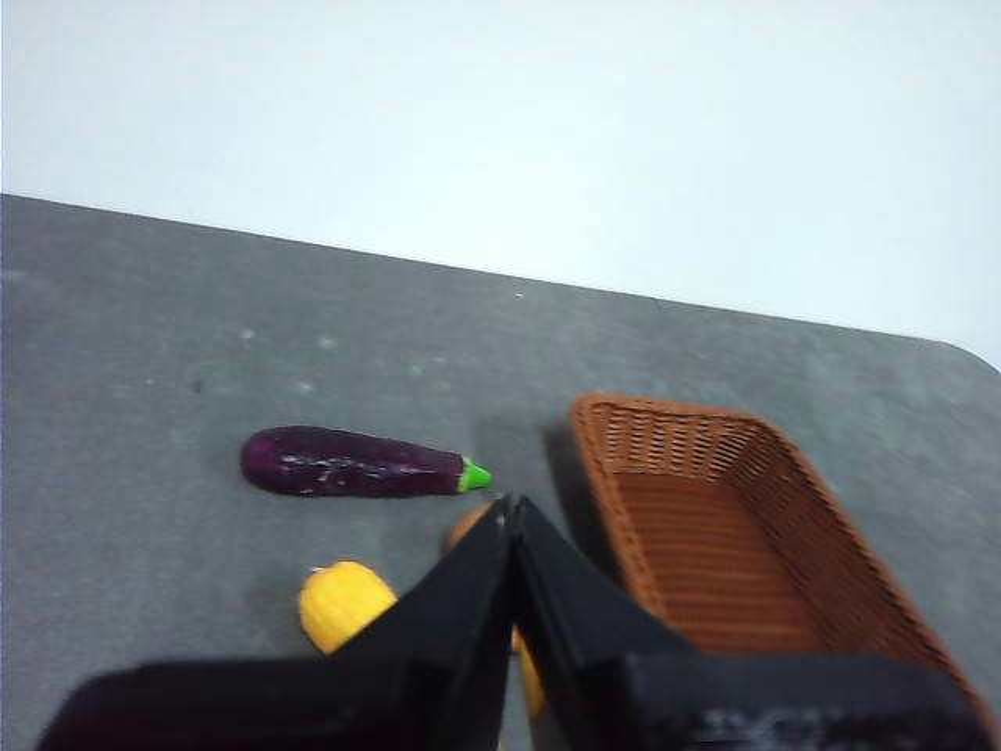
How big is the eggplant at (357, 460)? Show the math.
Actual size ≈ 15.3 cm
Edges: (241, 460), (470, 460)
Size in the image = 470 − 241 = 229 px
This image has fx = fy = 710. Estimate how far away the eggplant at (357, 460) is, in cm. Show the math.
Depth = focal length × actual size / size in the image = 710 × 15.3 / 229 = 47.4 cm
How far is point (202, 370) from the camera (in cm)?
54.5
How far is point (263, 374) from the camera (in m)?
0.563
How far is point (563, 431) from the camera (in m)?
0.616
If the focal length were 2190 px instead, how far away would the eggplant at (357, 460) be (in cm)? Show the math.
Depth = focal length × actual size / size in the image = 2190 × 15.3 / 229 = 146.3 cm
